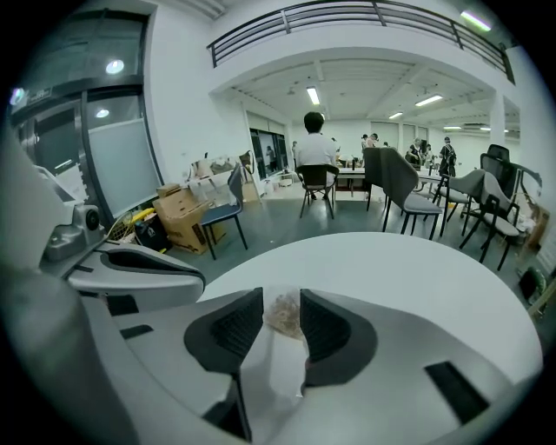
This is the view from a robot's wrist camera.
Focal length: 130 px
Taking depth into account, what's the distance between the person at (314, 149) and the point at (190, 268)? Straight line: 1.45 m.
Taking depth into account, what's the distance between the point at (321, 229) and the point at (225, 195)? Straight line: 1.91 m.
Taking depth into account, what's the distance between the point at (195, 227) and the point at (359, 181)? Straight line: 2.63 m.
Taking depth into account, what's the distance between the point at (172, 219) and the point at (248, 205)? Straight line: 1.53 m.
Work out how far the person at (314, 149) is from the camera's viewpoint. Looks like 1.24 m.
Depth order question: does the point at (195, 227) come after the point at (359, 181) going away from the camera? No
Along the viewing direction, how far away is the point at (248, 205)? Looks like 2.61 m.
